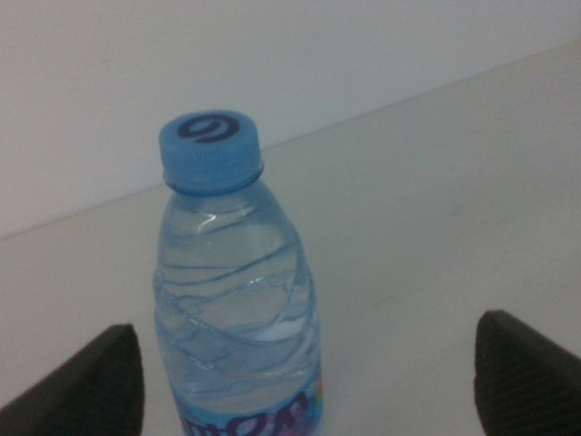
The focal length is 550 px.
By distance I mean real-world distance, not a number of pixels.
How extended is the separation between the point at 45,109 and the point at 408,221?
0.271 m

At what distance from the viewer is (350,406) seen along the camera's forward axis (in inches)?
11.05

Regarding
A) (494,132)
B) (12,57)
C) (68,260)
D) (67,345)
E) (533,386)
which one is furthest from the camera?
(494,132)

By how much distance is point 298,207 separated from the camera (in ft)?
1.408

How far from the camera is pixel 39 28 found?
0.358m

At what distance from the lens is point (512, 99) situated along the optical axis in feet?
1.836

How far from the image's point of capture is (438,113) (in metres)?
0.548

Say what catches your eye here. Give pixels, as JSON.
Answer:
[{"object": "water bottle", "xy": [236, 291]}]

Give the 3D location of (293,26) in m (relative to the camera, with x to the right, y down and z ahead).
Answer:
(0.003, -0.158, 0.453)

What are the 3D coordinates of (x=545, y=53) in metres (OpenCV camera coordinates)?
(0.304, -0.196, 0.656)

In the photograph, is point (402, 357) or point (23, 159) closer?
point (402, 357)

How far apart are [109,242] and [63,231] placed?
0.143 ft

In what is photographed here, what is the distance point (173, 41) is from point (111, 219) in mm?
144

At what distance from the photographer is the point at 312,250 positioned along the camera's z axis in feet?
1.263

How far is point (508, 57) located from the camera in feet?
2.025

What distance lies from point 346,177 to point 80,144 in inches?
8.30

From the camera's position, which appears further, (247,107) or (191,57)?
(247,107)

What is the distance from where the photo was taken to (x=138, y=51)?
39.9cm
